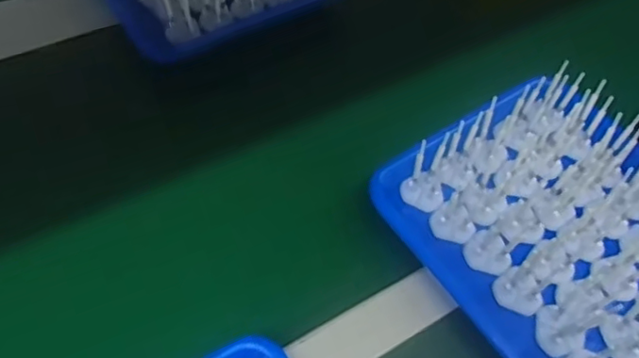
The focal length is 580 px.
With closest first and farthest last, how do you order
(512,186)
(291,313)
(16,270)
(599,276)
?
(599,276)
(512,186)
(16,270)
(291,313)

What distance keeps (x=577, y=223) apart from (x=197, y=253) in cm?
51.9

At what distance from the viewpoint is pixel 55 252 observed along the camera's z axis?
78.0cm

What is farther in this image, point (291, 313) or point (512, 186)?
point (291, 313)

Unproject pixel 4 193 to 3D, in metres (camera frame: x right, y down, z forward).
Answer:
(-0.398, 0.016, 0.746)

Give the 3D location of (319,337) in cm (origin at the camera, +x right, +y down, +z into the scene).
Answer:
(0.0, 11.8, 45.6)

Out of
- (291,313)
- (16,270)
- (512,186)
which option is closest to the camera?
(512,186)

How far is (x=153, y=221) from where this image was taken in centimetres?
82.0

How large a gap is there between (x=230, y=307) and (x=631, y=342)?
0.532m

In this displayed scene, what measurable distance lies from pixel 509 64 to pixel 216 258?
1.879 feet

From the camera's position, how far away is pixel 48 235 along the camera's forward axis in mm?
776

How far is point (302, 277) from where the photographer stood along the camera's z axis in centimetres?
84.0

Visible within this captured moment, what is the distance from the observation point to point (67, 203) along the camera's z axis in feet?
2.566

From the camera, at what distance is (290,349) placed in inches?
17.89

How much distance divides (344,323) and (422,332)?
0.060m

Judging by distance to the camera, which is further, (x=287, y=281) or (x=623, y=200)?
(x=287, y=281)

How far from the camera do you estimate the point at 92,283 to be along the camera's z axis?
0.799m

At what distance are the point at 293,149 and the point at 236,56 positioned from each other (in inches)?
5.96

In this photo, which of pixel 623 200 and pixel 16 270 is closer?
pixel 623 200

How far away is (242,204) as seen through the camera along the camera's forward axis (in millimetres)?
837

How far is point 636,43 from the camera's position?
1.562m

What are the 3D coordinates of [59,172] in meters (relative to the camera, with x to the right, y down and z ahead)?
(-0.342, -0.010, 0.774)

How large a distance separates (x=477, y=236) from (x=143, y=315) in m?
0.510
